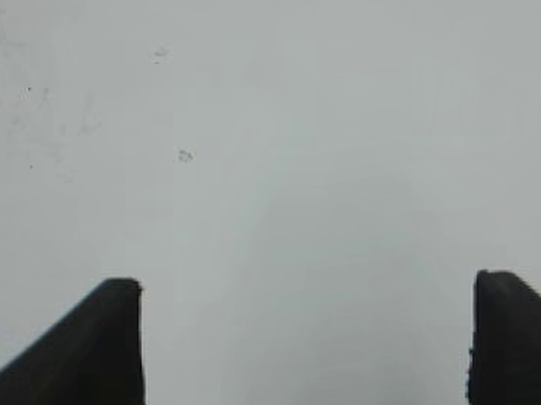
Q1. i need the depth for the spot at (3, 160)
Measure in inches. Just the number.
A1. 16.6

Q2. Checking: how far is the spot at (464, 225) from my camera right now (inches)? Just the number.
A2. 16.1

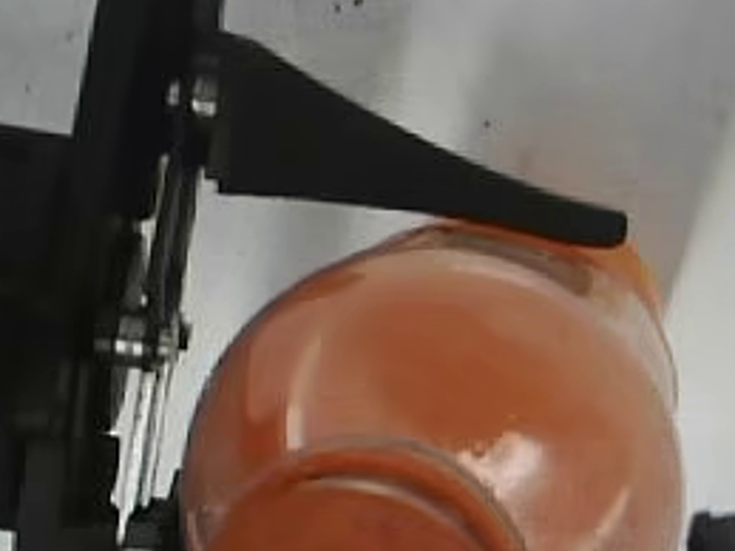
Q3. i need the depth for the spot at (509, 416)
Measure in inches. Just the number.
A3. 6.0

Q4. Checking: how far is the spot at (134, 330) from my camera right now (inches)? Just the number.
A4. 8.4

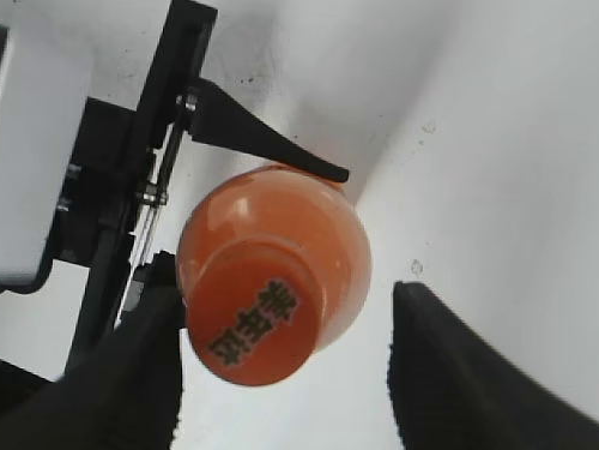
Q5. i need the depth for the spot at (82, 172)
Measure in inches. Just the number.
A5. 8.1

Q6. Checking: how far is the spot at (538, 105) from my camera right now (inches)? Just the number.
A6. 13.6

